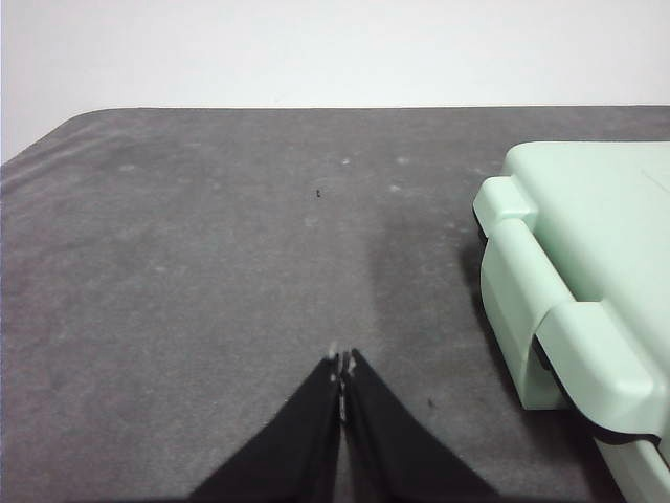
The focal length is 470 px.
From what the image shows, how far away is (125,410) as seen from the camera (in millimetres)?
251

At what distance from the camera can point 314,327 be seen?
11.91 inches

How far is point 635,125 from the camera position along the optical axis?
0.614 m

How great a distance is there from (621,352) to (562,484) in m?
0.078

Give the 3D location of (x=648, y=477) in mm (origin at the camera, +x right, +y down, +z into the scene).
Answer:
(110, 81, 171)

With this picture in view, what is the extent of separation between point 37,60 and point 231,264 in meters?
0.503

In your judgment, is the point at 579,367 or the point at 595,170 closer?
the point at 579,367

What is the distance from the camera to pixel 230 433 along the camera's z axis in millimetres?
240

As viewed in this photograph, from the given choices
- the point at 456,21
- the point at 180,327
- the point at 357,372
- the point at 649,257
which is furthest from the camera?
the point at 456,21

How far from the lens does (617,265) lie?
0.687 feet

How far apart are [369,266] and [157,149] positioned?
1.085 feet

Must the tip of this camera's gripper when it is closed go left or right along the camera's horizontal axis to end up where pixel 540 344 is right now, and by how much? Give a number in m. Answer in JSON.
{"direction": "right", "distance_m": 0.085}

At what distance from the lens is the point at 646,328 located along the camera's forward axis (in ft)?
0.594

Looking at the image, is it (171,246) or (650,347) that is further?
(171,246)

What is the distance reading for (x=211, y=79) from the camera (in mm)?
656

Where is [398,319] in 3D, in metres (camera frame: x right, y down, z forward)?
(0.036, 0.044, 0.309)

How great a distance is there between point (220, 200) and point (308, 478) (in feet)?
1.301

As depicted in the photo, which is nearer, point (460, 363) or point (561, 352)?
point (561, 352)

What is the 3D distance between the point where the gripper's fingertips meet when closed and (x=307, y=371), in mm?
156

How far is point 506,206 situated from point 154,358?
0.223 meters

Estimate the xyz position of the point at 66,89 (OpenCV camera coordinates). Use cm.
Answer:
(-38.2, -22.4, 66.0)

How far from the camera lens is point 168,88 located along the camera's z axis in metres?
0.662

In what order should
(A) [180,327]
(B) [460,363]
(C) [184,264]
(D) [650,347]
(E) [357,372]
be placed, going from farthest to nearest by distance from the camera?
(C) [184,264] → (A) [180,327] → (B) [460,363] → (D) [650,347] → (E) [357,372]

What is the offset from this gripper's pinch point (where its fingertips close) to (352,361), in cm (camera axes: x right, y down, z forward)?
(0.1, -0.4, -1.3)

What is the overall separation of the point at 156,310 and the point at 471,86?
1.762 ft

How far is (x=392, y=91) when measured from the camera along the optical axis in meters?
0.670

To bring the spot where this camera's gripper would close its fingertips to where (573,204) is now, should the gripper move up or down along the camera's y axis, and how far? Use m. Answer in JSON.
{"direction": "up", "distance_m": 0.055}
